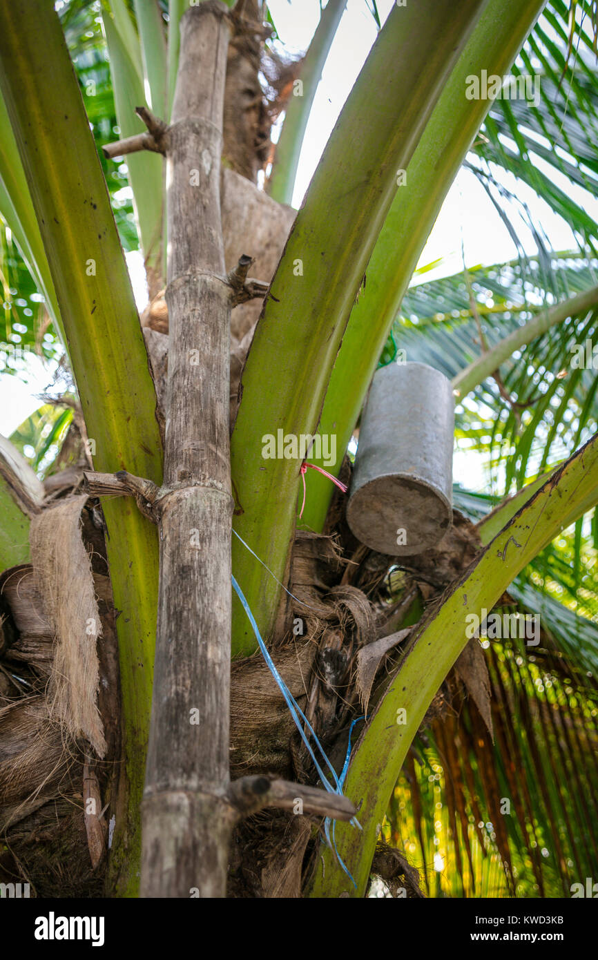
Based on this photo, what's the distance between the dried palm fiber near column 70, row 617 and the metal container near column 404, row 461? 0.414m
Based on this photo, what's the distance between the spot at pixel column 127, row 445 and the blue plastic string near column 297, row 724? 0.324m
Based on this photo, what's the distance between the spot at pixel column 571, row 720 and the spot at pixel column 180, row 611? 0.768m
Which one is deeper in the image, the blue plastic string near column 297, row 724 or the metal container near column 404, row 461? the metal container
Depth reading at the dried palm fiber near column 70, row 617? 1.056m
